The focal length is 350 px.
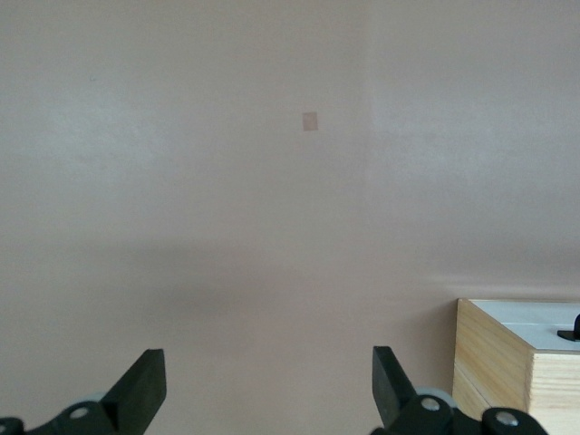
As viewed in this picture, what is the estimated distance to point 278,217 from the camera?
59.4cm

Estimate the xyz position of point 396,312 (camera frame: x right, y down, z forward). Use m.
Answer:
(0.178, 0.156, 0.602)

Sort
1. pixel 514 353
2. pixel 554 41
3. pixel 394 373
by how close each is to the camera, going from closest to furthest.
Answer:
pixel 394 373
pixel 514 353
pixel 554 41

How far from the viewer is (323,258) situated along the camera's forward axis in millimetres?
598

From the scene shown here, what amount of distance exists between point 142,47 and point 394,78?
41.6cm

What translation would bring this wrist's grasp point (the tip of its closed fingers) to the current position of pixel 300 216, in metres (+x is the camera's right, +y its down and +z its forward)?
(0.023, -0.071, 0.428)

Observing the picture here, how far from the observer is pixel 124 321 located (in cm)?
62.5

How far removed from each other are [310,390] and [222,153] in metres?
0.441

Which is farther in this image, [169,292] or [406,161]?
[169,292]

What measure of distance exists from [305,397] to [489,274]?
384 mm

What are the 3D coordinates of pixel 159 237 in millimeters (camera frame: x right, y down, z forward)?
(-230, 29, 607)

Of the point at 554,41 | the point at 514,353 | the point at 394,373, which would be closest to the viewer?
the point at 394,373

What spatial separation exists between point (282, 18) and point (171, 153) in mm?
285

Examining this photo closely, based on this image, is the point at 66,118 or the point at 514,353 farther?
the point at 66,118

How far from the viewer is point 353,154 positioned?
57.8 cm

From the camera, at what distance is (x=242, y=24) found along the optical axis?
56.5 centimetres

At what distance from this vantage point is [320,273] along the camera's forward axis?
23.64 inches

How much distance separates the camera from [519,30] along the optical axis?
548mm

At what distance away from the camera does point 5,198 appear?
0.612 m

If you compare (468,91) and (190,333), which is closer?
(468,91)

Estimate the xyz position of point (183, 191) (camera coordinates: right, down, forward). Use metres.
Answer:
(-0.186, -0.051, 0.597)

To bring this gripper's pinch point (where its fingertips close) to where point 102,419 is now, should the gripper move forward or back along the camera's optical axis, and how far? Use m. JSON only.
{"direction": "back", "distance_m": 0.062}

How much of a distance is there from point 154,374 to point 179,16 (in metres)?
0.597

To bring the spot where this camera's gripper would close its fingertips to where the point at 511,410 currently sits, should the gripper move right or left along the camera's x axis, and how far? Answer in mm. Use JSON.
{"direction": "right", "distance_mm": 71}

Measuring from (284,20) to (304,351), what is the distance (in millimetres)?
555

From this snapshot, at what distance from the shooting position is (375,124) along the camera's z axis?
572 millimetres

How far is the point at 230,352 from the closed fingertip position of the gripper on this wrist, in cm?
49.9
